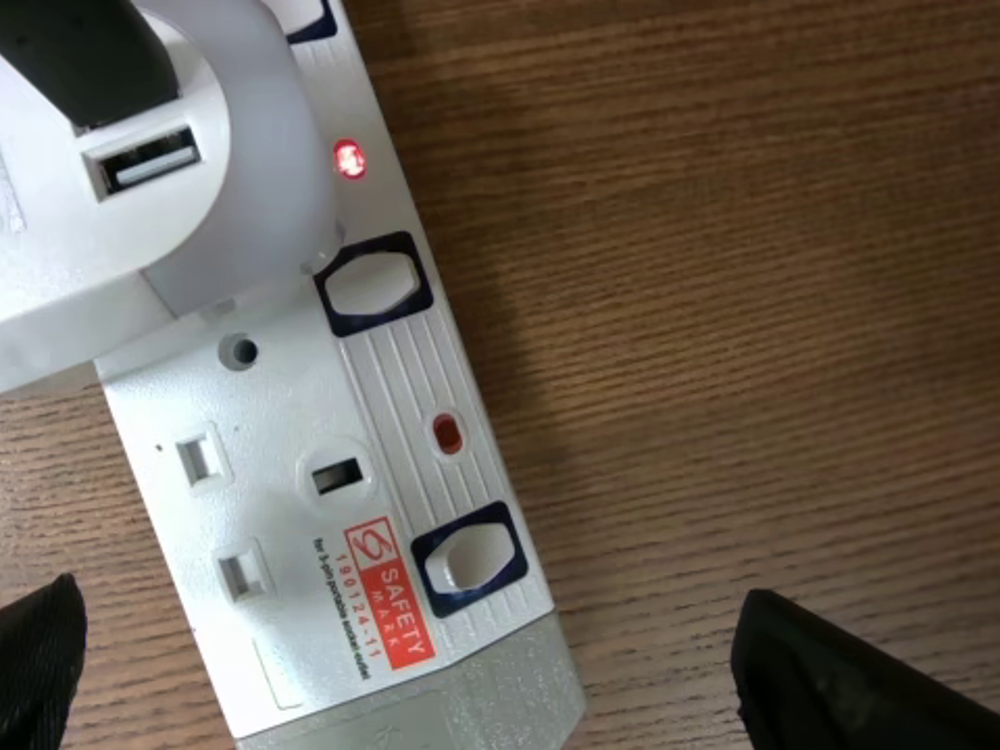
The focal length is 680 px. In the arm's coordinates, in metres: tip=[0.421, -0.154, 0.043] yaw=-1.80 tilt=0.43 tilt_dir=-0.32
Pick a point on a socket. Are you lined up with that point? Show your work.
Socket: at (334, 459)
Spot straight below the gripper: (403, 565)
Offset right in the picture: about -0.013 m
Offset up in the picture: about 0.019 m
Picture right, in the arm's axes = (cos(yaw), sin(yaw)) = (cos(-1.80), sin(-1.80)) = (-0.227, -0.974)
Picture up, in the arm's axes = (-sin(yaw), cos(yaw)) = (0.974, -0.227)
Move = offset right * picture right + offset up * picture up = -0.013 * (-0.227, -0.974) + 0.019 * (0.974, -0.227) = (0.021, 0.008) m
Target = tip + move = (0.421, -0.154) + (0.021, 0.008) = (0.442, -0.146) m
Length of the move = sqrt(0.021^2 + 0.008^2) = 0.022 m
Lined up (within 0.02 m)? 0.022 >= 0.02, so no
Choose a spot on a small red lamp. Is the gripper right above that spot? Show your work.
Small red lamp: at (351, 159)
Spot straight below the gripper: (403, 565)
Offset right in the picture: about -0.010 m
Offset up in the picture: about 0.072 m
Picture right, in the arm's axes = (cos(yaw), sin(yaw)) = (cos(-1.80), sin(-1.80)) = (-0.227, -0.974)
Picture up, in the arm's axes = (-sin(yaw), cos(yaw)) = (0.974, -0.227)
Move = offset right * picture right + offset up * picture up = -0.010 * (-0.227, -0.974) + 0.072 * (0.974, -0.227) = (0.072, -0.007) m
Target = tip + move = (0.421, -0.154) + (0.072, -0.007) = (0.493, -0.161) m
Length of the move = sqrt(0.072^2 + (-0.007)^2) = 0.072 m
Lined up (within 0.02 m)? 0.072 >= 0.02, so no
